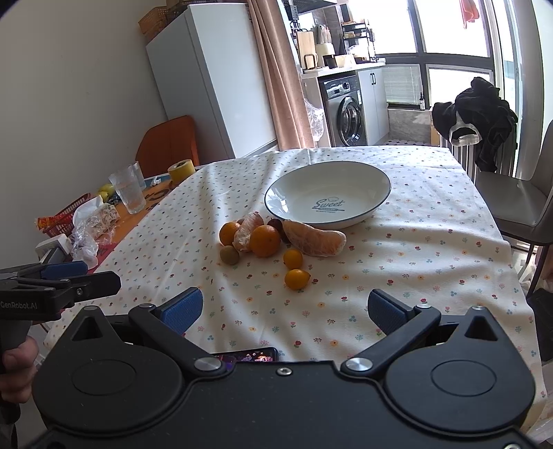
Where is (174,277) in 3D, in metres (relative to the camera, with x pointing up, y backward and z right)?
(-0.075, -0.360, -0.166)

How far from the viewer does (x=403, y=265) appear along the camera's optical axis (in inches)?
11.15

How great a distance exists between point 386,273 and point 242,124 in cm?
113.8

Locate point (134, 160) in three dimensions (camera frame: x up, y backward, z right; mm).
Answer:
(399, -1310, -883)

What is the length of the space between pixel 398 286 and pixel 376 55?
291.7cm

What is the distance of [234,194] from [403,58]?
8.827ft

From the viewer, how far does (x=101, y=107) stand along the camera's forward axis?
1.05 metres

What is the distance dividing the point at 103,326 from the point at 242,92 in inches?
51.70

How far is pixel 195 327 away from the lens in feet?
0.91

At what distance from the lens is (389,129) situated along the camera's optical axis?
260.0 centimetres

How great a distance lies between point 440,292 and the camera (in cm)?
23.7

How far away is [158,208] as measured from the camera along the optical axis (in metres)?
0.58

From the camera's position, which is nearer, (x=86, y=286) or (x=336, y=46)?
(x=86, y=286)

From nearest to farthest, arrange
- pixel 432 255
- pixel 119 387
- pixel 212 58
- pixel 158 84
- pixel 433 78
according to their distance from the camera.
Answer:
1. pixel 119 387
2. pixel 432 255
3. pixel 212 58
4. pixel 158 84
5. pixel 433 78

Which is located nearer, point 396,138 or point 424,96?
point 424,96

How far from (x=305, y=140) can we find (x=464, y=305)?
4.611 ft

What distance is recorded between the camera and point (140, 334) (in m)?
0.07

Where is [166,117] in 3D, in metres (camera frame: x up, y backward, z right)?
(0.684, -1.377, -0.731)

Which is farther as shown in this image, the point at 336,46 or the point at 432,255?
the point at 336,46

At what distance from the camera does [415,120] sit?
2.41 m

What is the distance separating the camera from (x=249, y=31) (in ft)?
3.48

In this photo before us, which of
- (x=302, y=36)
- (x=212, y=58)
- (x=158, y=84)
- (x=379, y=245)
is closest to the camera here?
(x=379, y=245)

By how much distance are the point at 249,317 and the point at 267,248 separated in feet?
0.34
